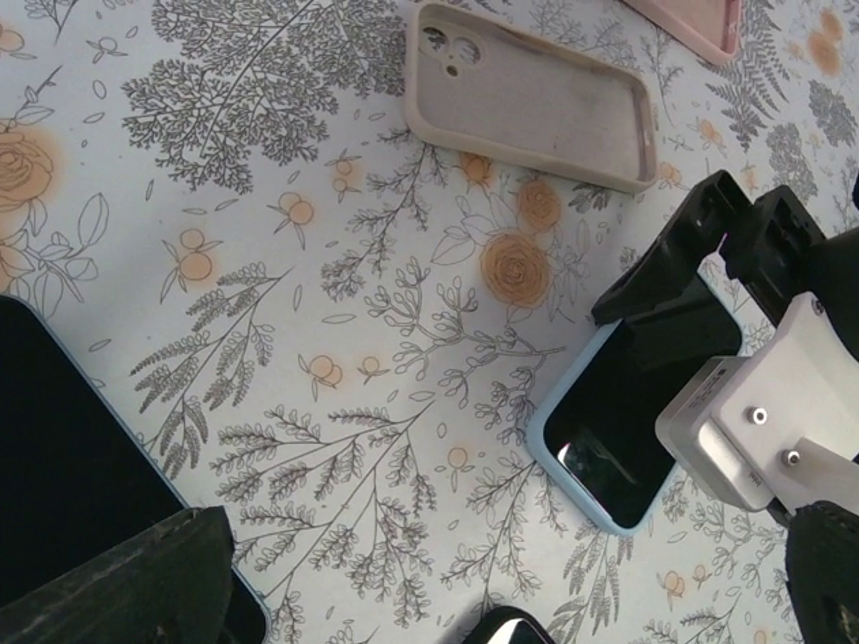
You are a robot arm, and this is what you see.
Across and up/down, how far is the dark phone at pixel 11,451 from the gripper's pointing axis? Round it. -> left 15 cm, down 4 cm
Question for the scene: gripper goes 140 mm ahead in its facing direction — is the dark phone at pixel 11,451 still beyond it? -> no
